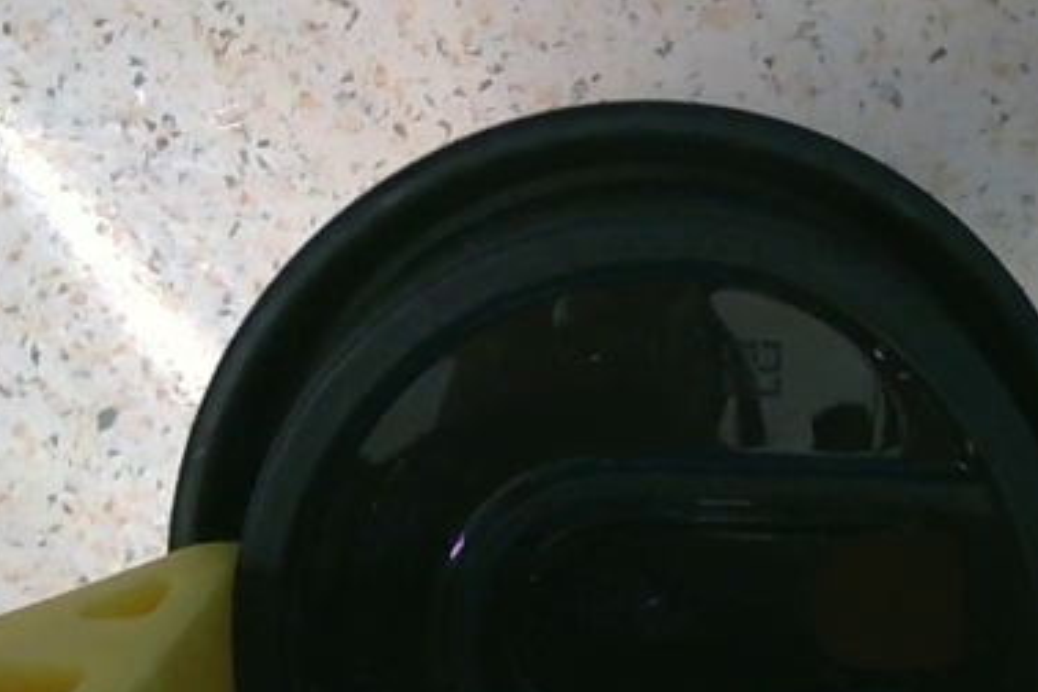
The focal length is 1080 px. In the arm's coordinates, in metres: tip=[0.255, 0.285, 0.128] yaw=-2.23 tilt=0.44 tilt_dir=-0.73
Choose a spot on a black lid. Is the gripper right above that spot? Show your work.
Black lid: at (649, 462)
Spot straight below the gripper: (659, 605)
Error right in the picture ≈ -0.001 m
Error up in the picture ≈ 0.013 m
Picture right, in the arm's axes = (cos(yaw), sin(yaw)) = (cos(-2.23), sin(-2.23)) = (-0.612, -0.790)
Picture up, in the arm's axes = (-sin(yaw), cos(yaw)) = (0.790, -0.612)
Move = error right × picture right + error up × picture up = -0.001 × (-0.612, -0.790) + 0.013 × (0.790, -0.612) = (0.011, -0.007) m
Goal = tip + move = (0.255, 0.285) + (0.011, -0.007) = (0.266, 0.278) m
Distance to move = √(0.011² + (-0.007)²) = 0.013 m
Lined up (within 0.02 m)? 0.013 < 0.02, so yes
